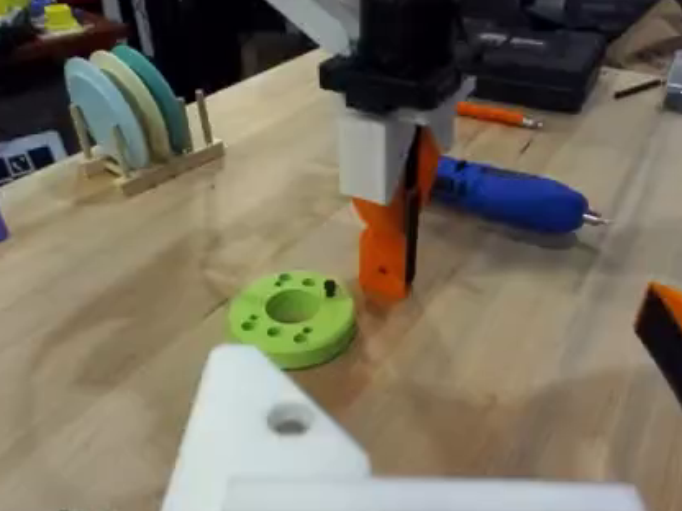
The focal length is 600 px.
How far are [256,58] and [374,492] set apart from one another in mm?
2339

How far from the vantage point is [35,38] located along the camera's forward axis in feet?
4.690

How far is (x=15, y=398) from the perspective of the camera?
38.6cm

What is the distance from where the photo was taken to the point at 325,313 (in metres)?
0.413

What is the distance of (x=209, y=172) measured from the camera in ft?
2.094

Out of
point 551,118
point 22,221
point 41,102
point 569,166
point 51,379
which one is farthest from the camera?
point 41,102

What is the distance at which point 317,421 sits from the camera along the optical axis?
0.131m

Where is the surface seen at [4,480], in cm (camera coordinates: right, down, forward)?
(-18.6, 12.5, 33.5)

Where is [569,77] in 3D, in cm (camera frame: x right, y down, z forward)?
(28.0, -21.8, 72.5)

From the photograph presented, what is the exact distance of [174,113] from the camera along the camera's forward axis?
59.8 centimetres

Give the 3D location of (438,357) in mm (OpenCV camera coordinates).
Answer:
(67, 70, 403)

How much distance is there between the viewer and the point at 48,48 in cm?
142.7

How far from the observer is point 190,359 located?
1.343 ft

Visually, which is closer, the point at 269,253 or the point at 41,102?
the point at 269,253

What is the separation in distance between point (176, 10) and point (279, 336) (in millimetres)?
2164

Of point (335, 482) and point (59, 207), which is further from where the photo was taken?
point (59, 207)

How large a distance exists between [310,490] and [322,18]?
0.305 m

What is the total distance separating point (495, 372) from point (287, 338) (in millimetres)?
140

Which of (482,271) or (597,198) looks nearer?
(482,271)

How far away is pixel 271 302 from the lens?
0.429m

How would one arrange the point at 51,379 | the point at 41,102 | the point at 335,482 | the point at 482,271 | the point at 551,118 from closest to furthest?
the point at 335,482
the point at 51,379
the point at 482,271
the point at 551,118
the point at 41,102

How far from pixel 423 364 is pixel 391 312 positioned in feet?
0.191

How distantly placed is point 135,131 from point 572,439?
0.461m
